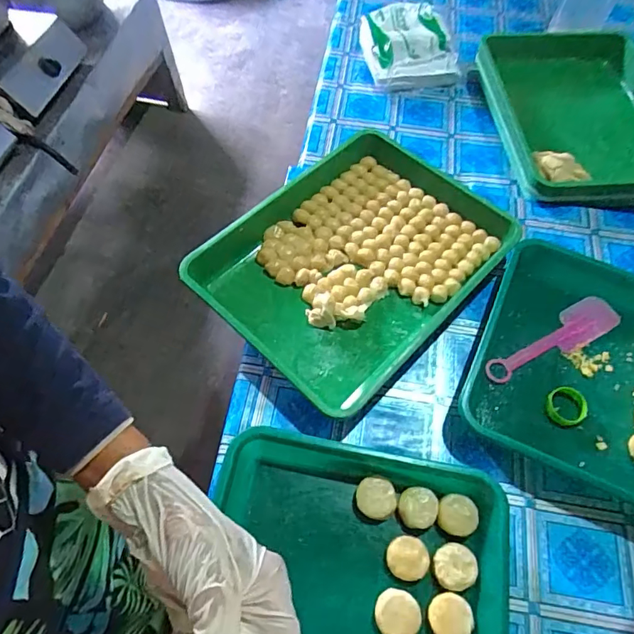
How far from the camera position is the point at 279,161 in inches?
68.26

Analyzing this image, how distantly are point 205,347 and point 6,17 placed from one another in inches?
37.22

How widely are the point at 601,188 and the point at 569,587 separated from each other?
0.515 meters

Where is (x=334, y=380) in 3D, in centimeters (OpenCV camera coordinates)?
(2.0, 7.3, 56.1)

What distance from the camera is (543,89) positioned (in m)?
0.887

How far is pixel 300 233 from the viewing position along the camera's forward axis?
0.647 meters

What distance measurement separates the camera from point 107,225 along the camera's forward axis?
5.127ft

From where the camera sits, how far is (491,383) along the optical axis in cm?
56.1

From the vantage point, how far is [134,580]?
573 millimetres

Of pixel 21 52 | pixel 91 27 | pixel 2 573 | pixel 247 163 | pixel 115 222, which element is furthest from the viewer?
pixel 247 163

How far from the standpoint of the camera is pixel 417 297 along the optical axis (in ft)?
1.990

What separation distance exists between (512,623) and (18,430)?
453 mm

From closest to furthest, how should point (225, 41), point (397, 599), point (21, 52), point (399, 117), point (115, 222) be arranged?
1. point (397, 599)
2. point (399, 117)
3. point (21, 52)
4. point (115, 222)
5. point (225, 41)

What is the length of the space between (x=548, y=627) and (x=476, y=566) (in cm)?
8.4

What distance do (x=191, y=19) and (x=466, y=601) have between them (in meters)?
2.301

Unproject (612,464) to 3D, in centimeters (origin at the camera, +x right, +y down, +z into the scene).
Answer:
(31.6, 15.8, 51.8)

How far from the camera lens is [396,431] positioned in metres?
0.543

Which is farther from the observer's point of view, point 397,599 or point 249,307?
point 249,307

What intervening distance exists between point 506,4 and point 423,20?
0.688ft

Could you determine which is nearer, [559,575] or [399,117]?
[559,575]

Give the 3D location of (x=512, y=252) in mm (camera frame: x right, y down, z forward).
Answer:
(248, -82, 616)

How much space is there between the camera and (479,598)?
453mm

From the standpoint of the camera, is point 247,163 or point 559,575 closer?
point 559,575
